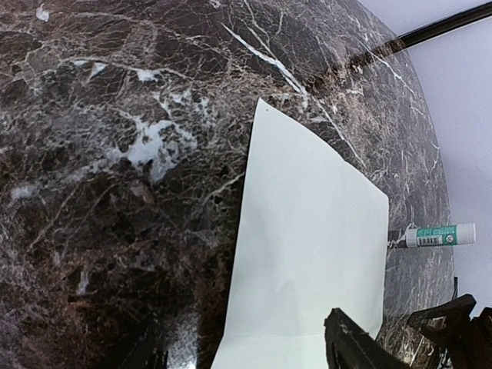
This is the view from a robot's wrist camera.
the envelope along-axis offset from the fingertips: 6.3 cm
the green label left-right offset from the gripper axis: 22.5 cm to the right
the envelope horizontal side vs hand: right
